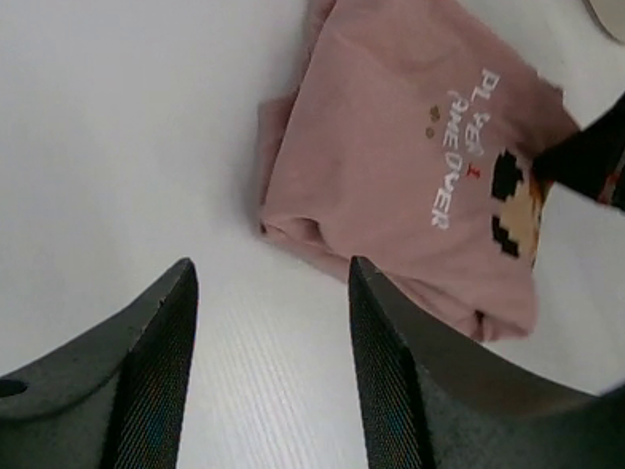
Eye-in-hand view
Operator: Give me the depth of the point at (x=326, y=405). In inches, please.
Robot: 15.0 inches
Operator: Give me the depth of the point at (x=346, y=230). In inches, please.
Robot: 14.4 inches
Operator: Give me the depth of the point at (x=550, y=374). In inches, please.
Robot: 18.2 inches
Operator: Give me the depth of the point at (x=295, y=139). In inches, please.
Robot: 14.8 inches
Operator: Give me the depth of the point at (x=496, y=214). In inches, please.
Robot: 16.5 inches
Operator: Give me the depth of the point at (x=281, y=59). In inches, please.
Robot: 16.3 inches
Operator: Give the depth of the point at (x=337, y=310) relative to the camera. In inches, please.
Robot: 15.6 inches
